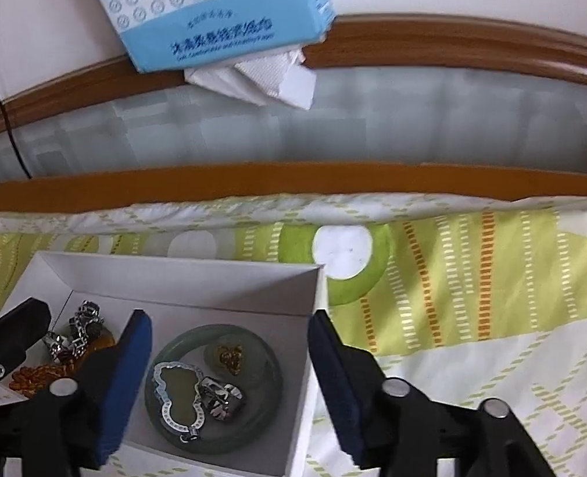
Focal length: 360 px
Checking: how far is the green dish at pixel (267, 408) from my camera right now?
15.1cm

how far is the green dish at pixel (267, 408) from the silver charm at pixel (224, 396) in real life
2.1cm

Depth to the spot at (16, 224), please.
29.8cm

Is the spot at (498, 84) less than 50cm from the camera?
yes

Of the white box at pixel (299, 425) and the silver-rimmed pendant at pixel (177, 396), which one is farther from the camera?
the silver-rimmed pendant

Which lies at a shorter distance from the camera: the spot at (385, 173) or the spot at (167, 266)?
the spot at (167, 266)

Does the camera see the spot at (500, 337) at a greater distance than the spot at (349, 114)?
no

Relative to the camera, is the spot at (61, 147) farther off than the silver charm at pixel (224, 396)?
yes

